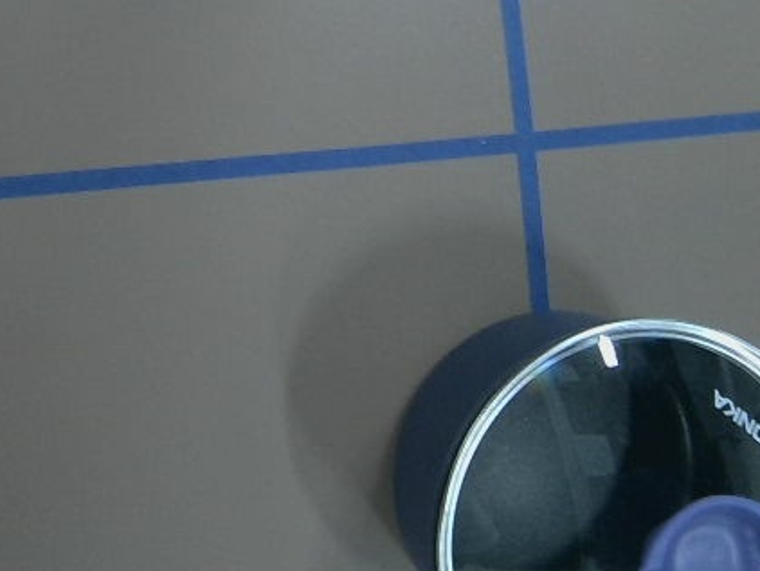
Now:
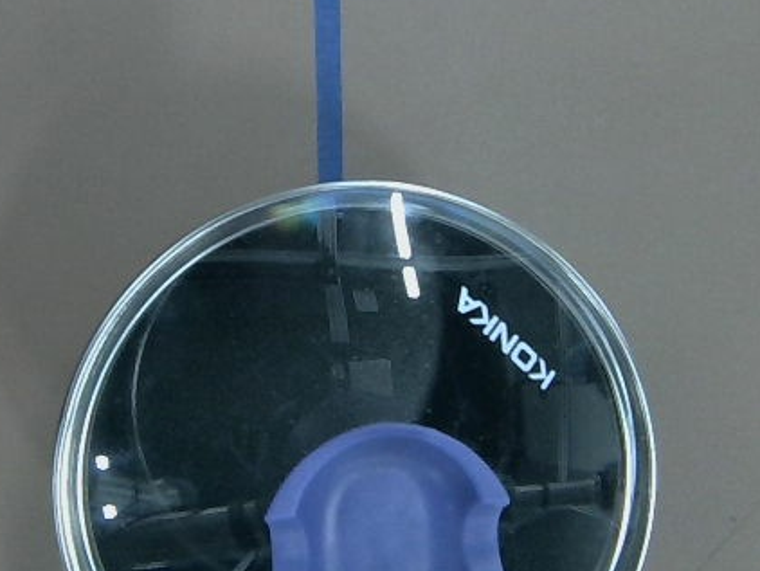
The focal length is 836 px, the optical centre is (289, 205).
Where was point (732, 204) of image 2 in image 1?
out of view
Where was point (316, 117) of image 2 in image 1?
[525, 250]
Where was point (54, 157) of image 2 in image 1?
[332, 299]
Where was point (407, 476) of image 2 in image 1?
[722, 531]
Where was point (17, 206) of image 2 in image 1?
[306, 340]
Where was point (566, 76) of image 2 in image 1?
[705, 203]
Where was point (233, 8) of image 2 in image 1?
[458, 172]
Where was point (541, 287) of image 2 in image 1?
[747, 379]
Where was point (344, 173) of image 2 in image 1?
[550, 291]
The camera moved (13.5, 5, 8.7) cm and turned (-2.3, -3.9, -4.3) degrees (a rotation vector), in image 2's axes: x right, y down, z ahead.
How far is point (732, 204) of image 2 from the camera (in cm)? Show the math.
Same point in image 1: out of view, so can't triangulate
Depth ≈ 33.8 cm
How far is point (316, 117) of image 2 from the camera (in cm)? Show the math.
Same point in image 1: (525, 250)
Lens distortion: small
Corrected for the turn = (525, 250) rotated by (2.3, 3.9, 4.3) degrees = (584, 237)
Disparity in x = 584 - 316 = 268 px
Pixels from centre = 584 - 289 = 295 px
Depth = (focal length * move right - pixels from centre * move ahead) / disparity = (836 * 13.5 - 295 * 8.7) / 268 = (11286 - 2566.5) / 268 = 8719.5 / 268 = 32.5 cm
